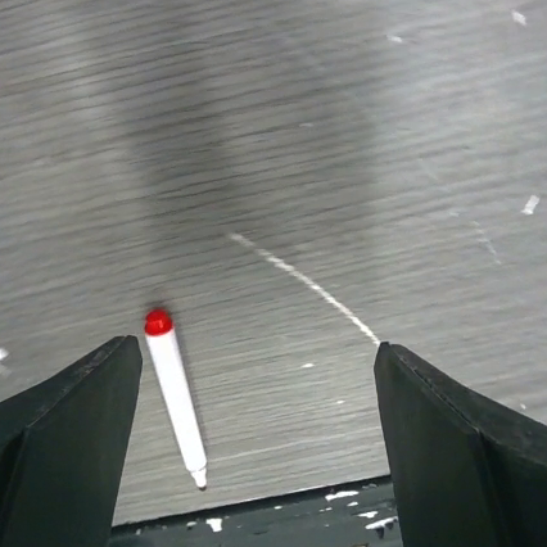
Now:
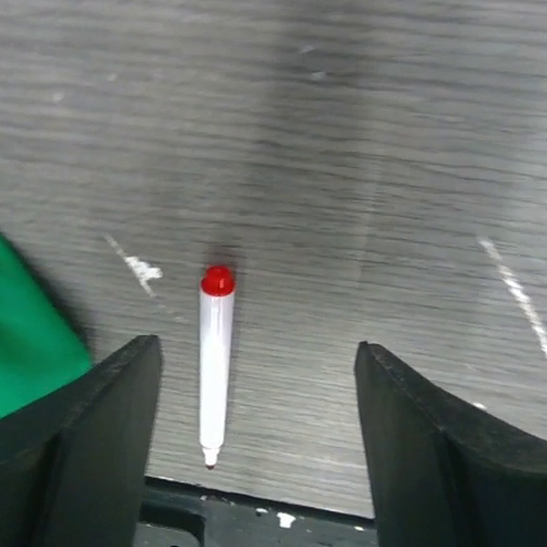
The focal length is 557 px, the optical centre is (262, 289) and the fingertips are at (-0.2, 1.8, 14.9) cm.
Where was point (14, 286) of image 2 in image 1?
out of view
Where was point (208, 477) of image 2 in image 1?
[138, 510]
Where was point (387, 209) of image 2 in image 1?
[151, 238]
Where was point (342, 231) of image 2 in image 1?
[124, 268]
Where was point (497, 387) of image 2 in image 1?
[313, 344]
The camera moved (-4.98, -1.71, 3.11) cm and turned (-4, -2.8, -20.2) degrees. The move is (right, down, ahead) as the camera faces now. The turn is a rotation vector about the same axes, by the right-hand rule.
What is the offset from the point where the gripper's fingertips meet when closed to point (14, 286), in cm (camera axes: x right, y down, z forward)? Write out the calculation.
Match in image 1: out of view, so can't triangulate
Depth ≈ 16.6 cm
Right of the camera = (x - centre x) × depth / focal length = (14 - 262) × 16.6 / 557 = -7.4 cm
Down from the camera = (y - centre y) × depth / focal length = (286 - 289) × 16.6 / 557 = -0.1 cm
From the fingertips = (right, down, depth) - fingertips = (-7.4, -0.1, 16.6) - (-0.2, 1.8, 14.9) = (-7.2, -1.9, 1.7) cm
Would closing now pinch that exact spot? no
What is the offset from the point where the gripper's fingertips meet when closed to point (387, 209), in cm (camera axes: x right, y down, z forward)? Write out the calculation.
Match in image 1: (151, 238)
Lens distortion: small
With the camera's turn undone = (151, 238) rotated by (4, 2.8, 20.2) degrees = (209, 169)
Disparity in x = 209 - 387 = -178 px
Pixels from centre = 209 - 262 = -53 px
Depth = (focal length × move right - pixels from centre × move ahead) / disparity = (557 × (-4.98) - (-53) × 3.11) / (-178) = (-2773.86 - (-164.83)) / (-178) = -2609.03 / (-178) = 14.7 cm
Right of the camera = (x - centre x) × depth / focal length = (387 - 262) × 14.7 / 557 = 3.3 cm
Down from the camera = (y - centre y) × depth / focal length = (209 - 289) × 14.7 / 557 = -2.1 cm
From the fingertips = (right, down, depth) - fingertips = (3.3, -2.1, 14.7) - (-0.2, 1.8, 14.9) = (3.5, -3.9, -0.2) cm
Would closing now pinch that exact spot? no
